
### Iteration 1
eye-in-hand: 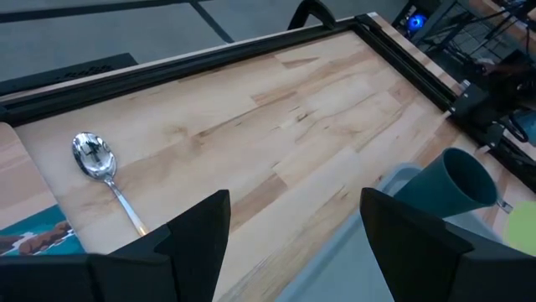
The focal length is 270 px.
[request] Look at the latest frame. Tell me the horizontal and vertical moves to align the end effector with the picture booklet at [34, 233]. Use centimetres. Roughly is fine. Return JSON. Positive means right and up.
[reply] {"right_cm": -22, "up_cm": -9}

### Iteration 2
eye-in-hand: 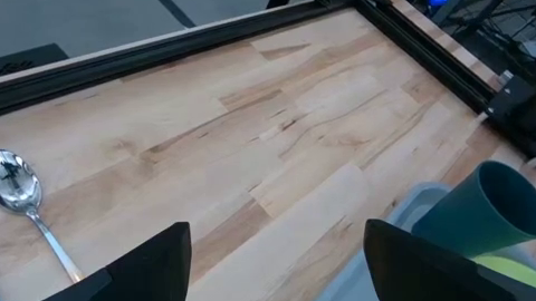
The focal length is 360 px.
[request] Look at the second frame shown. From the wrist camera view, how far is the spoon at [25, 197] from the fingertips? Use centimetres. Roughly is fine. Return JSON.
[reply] {"answer_cm": 25}

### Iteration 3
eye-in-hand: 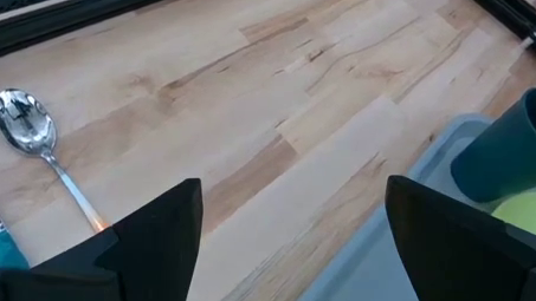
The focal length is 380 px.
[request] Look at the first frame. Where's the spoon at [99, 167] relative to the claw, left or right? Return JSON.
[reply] {"answer": "left"}
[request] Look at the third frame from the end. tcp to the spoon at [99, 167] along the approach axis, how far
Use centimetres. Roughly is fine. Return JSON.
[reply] {"answer_cm": 16}
